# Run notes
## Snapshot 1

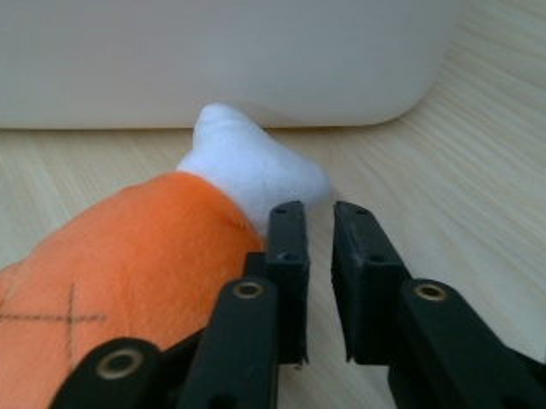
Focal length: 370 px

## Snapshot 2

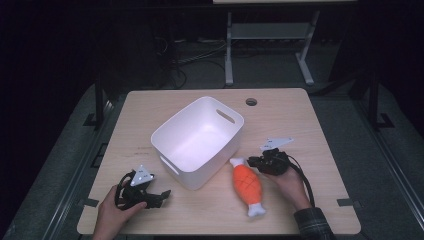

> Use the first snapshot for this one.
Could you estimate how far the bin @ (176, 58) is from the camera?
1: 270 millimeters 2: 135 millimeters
2
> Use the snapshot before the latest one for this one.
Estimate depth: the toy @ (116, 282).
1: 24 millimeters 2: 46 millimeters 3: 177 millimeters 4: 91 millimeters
4
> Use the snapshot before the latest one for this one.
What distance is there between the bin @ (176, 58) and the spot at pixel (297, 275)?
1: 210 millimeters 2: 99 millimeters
2
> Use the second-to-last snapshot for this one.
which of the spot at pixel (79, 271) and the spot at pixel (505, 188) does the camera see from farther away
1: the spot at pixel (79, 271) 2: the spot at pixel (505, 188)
2
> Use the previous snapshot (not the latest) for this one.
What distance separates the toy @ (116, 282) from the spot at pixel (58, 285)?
14 millimeters
